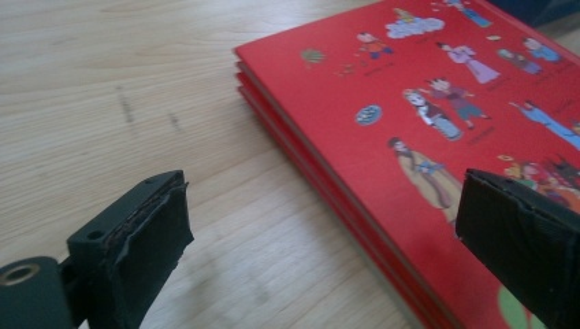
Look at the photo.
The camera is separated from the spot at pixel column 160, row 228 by 74 mm.
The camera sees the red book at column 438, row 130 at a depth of 135 mm.
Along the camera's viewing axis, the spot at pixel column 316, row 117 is 133 mm out.
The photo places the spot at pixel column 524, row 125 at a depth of 142 mm.
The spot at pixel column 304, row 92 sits 141 mm from the camera.
